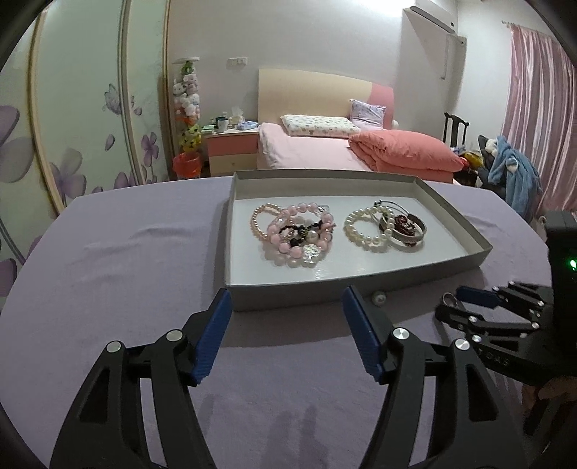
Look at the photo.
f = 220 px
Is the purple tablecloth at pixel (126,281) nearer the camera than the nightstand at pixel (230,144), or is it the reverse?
The purple tablecloth.
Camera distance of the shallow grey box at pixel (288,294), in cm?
16 cm.
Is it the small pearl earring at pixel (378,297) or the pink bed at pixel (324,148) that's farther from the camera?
The pink bed.
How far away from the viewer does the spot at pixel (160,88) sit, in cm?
138 cm.
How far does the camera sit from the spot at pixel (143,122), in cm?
120 cm.
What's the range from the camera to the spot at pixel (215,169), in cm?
184 cm.
